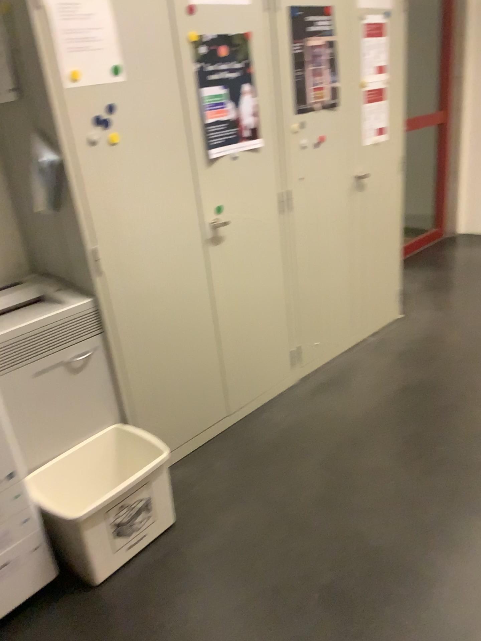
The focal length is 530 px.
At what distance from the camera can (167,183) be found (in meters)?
1.95

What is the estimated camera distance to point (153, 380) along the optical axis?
210cm

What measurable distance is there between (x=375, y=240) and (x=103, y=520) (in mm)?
2136

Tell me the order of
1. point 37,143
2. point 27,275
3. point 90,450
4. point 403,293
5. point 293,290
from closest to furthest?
point 37,143 < point 90,450 < point 27,275 < point 293,290 < point 403,293

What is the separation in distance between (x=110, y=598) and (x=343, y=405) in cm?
132

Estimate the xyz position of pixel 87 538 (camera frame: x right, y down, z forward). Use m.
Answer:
(-0.47, 0.70, 1.65)

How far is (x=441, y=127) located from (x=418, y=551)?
3877mm

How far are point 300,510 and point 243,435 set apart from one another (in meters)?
0.53

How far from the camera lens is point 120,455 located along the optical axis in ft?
6.59

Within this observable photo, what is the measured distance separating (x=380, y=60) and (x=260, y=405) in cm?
187

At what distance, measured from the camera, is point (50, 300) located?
187 centimetres

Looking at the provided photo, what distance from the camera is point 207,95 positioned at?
199 cm

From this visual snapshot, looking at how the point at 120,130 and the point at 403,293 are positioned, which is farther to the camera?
the point at 403,293

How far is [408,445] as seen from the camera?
219 centimetres

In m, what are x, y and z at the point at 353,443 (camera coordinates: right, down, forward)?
(0.48, 0.55, 2.24)

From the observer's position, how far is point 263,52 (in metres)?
2.14

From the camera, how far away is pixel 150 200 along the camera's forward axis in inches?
75.3

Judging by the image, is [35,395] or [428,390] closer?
[35,395]

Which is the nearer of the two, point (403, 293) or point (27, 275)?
point (27, 275)

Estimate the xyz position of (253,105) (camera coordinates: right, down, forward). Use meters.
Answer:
(0.06, -0.85, 2.16)

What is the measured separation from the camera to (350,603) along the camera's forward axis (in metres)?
1.55

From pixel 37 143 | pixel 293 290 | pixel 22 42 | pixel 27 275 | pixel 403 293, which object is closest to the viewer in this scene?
pixel 22 42

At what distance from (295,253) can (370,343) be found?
2.79 ft
